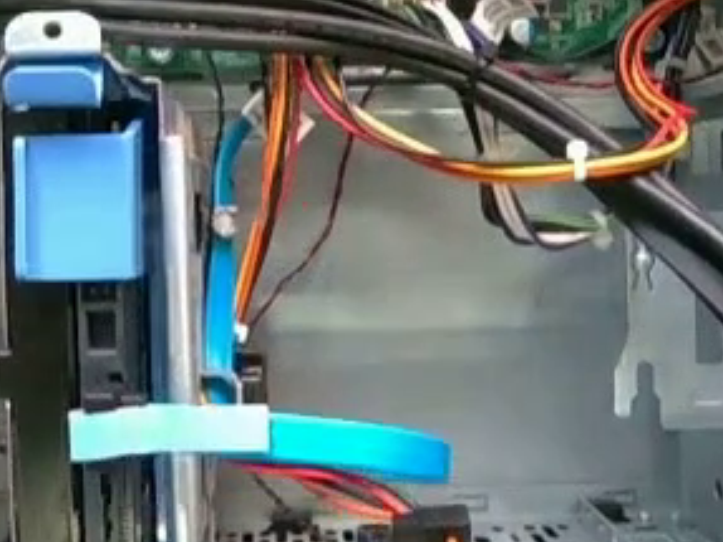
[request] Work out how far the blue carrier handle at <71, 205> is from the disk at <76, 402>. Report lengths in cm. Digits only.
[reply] 3.7
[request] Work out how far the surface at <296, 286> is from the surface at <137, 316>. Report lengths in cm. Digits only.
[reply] 15.2
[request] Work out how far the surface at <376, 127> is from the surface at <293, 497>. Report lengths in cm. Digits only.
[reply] 14.0
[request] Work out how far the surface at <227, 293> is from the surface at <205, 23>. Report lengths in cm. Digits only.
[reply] 6.9
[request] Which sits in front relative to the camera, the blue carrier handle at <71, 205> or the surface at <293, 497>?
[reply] blue carrier handle at <71, 205>
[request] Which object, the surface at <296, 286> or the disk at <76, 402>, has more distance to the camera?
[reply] surface at <296, 286>
